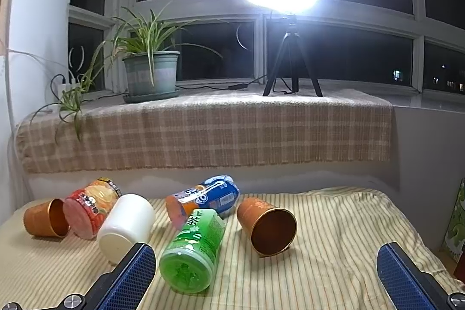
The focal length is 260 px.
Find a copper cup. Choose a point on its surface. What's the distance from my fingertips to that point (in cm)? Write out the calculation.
Where the fingertips would meet: at (269, 241), depth ≈ 12.9 cm
Copper cup: at (270, 227), depth ≈ 38.4 cm
Forward = object depth - fingertip depth = 38.4 - 12.9 = 25.5 cm
Right of the fingertips ≈ 0.4 cm
Down from the fingertips ≈ 5.0 cm
Straight-line distance = sqrt(forward^2 + right^2 + down^2) = sqrt(25.5^2 + 0.4^2 + 5.0^2) = 26.0 cm
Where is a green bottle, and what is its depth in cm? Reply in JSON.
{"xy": [189, 259], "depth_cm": 26.5}
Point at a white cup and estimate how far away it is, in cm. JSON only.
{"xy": [130, 223], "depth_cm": 31.7}
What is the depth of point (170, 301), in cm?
26.7
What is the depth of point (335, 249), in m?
0.356
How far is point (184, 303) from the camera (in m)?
0.266
